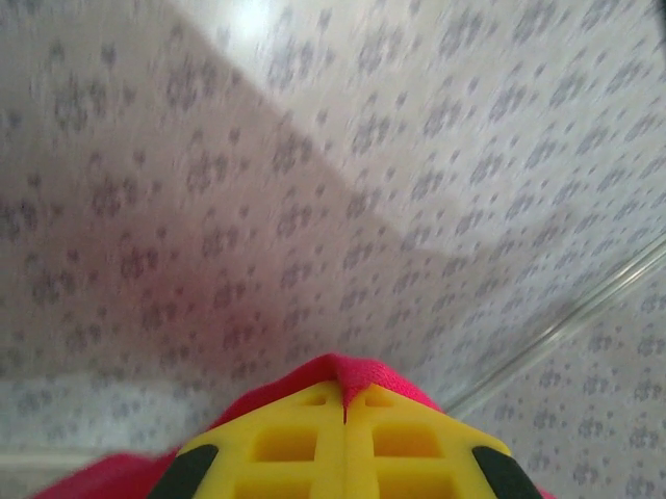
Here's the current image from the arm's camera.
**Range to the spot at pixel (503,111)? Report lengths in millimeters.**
Around 479 millimeters.

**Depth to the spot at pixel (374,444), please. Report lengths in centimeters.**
Approximately 6.7 centimeters.

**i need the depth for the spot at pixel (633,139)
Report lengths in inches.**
Estimated at 23.5 inches.

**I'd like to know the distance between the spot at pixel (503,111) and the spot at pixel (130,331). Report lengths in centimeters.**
Looks like 51.7 centimeters.

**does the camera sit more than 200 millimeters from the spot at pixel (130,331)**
Yep

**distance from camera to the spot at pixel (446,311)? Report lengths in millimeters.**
The spot at pixel (446,311) sits about 725 millimeters away.

